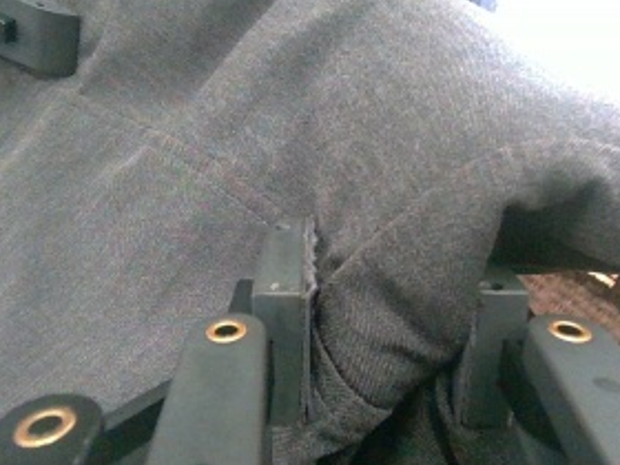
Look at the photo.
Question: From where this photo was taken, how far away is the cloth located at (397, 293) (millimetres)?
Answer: about 77 mm

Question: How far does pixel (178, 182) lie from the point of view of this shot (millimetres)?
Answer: about 132 mm

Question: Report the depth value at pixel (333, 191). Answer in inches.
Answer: about 3.7 in

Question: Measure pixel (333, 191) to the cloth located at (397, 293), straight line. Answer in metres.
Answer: about 0.026 m

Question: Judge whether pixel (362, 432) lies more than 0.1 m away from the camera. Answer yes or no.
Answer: no

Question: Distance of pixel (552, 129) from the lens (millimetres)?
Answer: about 74 mm

